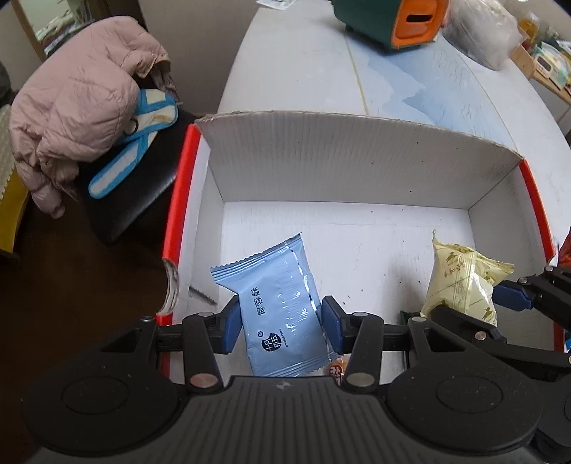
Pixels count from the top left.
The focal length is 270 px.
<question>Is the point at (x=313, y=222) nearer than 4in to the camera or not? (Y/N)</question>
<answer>N.</answer>
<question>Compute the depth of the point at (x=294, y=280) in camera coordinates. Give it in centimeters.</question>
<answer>14.4cm.</answer>
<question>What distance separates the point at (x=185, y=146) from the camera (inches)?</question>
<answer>5.8in.</answer>
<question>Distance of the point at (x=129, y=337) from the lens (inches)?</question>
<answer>3.0in.</answer>
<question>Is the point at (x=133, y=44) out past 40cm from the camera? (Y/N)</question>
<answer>Y.</answer>
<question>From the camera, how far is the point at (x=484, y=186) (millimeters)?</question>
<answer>206mm.</answer>
